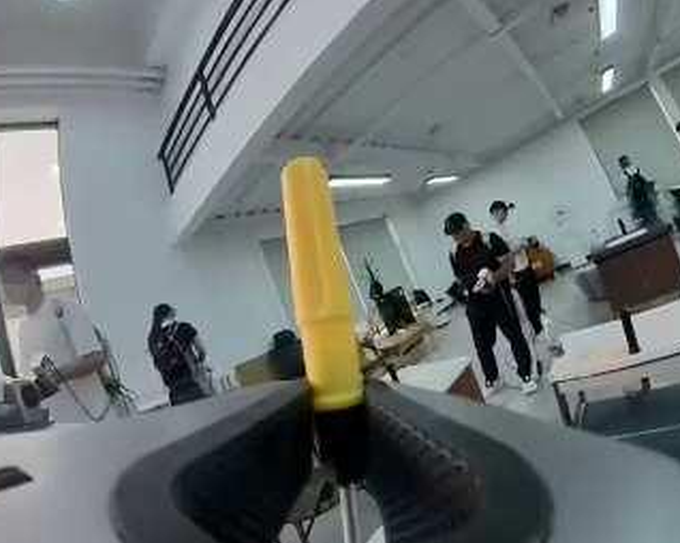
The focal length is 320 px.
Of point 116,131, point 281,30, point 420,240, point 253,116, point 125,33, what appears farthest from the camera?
point 420,240

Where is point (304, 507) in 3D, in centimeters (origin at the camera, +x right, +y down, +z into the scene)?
(-14.3, 95.3, 116.5)

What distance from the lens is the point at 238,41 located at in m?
2.176

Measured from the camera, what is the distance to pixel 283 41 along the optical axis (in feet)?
5.378

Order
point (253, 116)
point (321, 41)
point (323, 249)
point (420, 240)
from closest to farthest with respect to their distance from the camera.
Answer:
point (323, 249)
point (321, 41)
point (253, 116)
point (420, 240)

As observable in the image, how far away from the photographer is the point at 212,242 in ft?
13.197

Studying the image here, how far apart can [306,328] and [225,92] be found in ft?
9.767

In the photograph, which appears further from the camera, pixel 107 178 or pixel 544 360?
pixel 107 178

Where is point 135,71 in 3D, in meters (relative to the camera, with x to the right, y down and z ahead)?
(-2.633, -2.452, 3.196)

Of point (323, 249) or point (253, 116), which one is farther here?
point (253, 116)

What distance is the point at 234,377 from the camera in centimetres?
379.5

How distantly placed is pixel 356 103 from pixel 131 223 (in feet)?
9.356

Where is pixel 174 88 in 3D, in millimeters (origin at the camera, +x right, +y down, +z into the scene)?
(-2090, -2214, 3337)

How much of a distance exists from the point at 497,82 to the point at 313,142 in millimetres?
2125

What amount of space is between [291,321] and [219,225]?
5.512ft

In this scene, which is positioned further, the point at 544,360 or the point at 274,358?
the point at 274,358

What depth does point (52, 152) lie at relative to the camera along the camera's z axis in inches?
115.37

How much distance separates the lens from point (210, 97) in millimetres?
2606

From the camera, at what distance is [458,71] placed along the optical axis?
2.480 metres

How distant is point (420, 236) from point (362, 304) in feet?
5.380

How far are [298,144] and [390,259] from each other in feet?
10.849

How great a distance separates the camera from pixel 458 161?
483.6cm

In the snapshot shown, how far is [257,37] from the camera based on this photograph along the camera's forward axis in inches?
78.79
